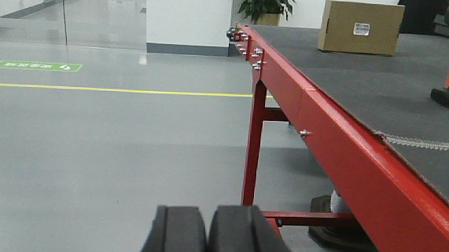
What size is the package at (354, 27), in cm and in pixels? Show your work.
Physical span ≈ 22.2 cm
Opposite edges: (321, 25), (397, 30)
Span in the image = √((397 - 321)² + (30 - 25)²) = 76 px
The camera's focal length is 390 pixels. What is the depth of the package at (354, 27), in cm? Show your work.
Depth = focal length · physical span / span in the image = 390 · 22.2 / 76 = 113.9 cm
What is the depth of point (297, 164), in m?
2.095
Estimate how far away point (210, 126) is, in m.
2.485
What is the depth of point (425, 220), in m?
0.395
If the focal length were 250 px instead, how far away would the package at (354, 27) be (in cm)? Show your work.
Depth = focal length · physical span / span in the image = 250 · 22.2 / 76 = 73.0 cm
